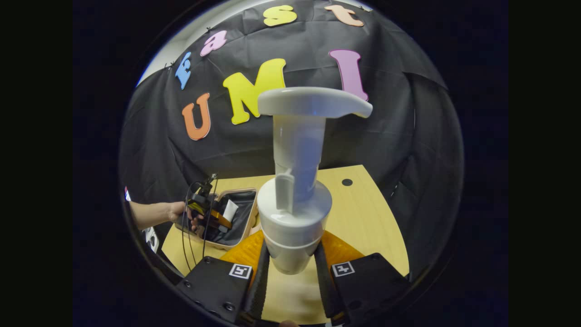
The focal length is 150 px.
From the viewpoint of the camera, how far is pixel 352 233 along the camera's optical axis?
1.322ft

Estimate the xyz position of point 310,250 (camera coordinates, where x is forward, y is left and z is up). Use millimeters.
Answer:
(91, -14, -74)

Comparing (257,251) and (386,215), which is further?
(386,215)

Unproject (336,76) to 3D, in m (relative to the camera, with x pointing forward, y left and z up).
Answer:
(0.528, -0.214, 0.483)

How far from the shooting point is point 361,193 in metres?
0.570

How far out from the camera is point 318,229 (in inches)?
3.05

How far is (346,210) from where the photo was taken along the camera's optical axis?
50.2 cm

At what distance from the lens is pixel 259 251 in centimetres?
9.3

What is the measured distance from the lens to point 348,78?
523 mm

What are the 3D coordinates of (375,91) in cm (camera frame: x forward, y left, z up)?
(55.5, -44.4, 44.4)

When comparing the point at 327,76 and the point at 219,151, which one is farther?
the point at 219,151

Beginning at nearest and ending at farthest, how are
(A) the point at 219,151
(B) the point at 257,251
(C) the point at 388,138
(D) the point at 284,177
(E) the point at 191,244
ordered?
(D) the point at 284,177 → (B) the point at 257,251 → (E) the point at 191,244 → (C) the point at 388,138 → (A) the point at 219,151

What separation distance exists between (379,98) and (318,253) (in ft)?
2.694

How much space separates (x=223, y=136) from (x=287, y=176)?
33.63 inches

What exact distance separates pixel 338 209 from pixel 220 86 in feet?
3.139

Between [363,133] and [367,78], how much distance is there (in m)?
0.354

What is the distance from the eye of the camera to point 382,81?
1.687 feet

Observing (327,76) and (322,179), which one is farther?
(322,179)

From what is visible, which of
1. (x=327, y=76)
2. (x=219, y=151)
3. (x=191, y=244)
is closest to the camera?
(x=191, y=244)

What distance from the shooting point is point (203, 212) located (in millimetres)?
378

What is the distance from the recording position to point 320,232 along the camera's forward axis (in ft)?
0.271

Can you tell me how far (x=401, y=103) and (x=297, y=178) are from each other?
0.916 meters

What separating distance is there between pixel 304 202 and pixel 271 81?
0.720 metres
